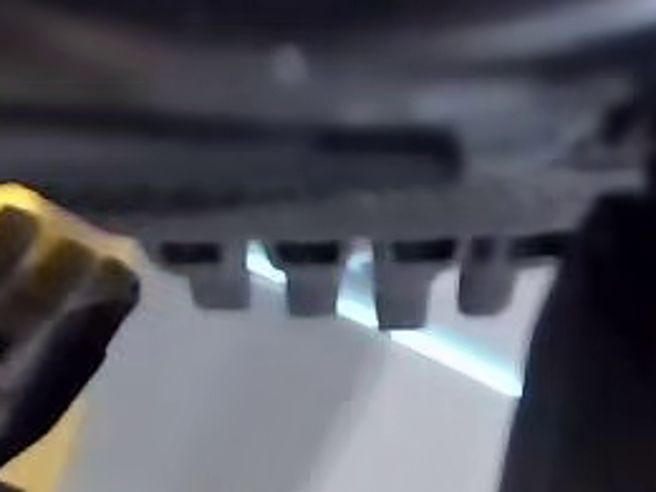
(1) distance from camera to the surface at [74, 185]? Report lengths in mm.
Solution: roughly 66 millimeters
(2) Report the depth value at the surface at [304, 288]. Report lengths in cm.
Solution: roughly 12.8 centimeters
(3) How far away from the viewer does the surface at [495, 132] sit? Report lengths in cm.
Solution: roughly 5.6 centimeters
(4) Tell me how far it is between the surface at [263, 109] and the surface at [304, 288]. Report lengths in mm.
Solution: roughly 75 millimeters
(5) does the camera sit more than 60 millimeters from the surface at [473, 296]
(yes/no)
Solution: yes
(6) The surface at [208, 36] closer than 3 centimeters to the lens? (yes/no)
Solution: no
